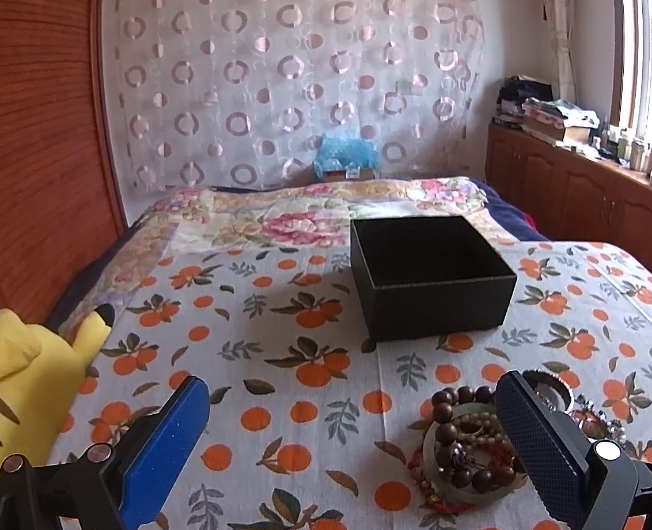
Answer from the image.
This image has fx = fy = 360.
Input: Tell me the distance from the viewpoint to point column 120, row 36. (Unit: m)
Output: 1.559 m
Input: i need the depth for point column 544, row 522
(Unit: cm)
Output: 14.0 cm
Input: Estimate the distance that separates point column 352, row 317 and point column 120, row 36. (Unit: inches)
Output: 91.1 in
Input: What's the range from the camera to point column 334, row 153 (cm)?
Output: 208.9 cm
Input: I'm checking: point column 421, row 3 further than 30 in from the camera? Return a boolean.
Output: true
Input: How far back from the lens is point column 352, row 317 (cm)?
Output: 32.2 cm
